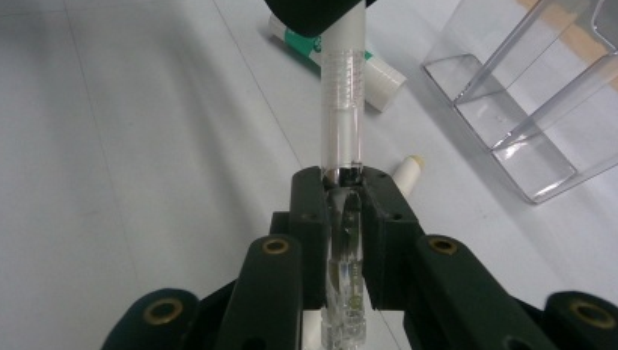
Depth of the slim pen-like tube at pixel (342,92) from the viewer? Roughly is fine. Tell me briefly.
Answer: Roughly 95mm.
How far back from the lens is point (95,246)? Roughly is fine. Tell me briefly.
Answer: Point (95,246) sits about 140mm away.
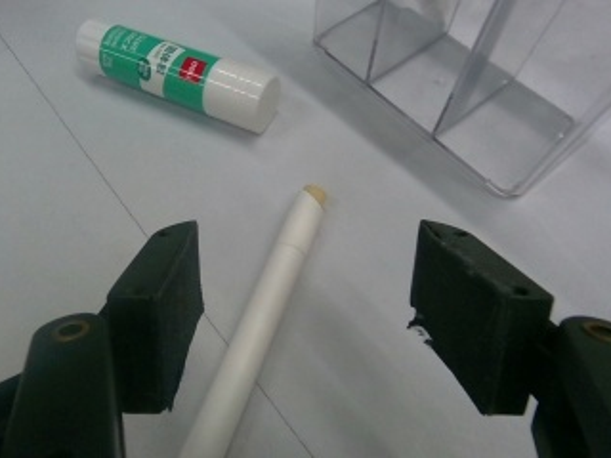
Depth of the white pen at pixel (264,315) from the viewer? Roughly is fine. Tell me briefly.
Answer: Roughly 140mm.
How far back from the lens is point (394,243)? Roughly is fine. Tell me briefly.
Answer: Point (394,243) sits about 166mm away.
